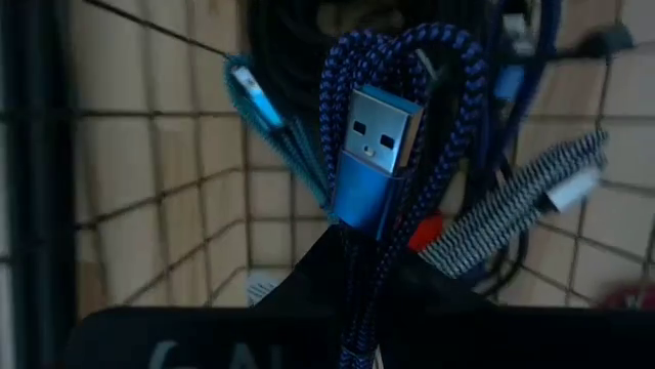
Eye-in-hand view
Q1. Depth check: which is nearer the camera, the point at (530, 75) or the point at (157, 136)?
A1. point at (530, 75)

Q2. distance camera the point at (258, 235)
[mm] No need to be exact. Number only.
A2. 187

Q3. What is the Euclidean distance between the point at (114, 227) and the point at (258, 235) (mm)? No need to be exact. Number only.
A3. 78

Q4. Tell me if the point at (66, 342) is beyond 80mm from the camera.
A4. Yes.

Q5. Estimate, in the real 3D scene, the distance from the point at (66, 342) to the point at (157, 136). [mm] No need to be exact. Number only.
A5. 130

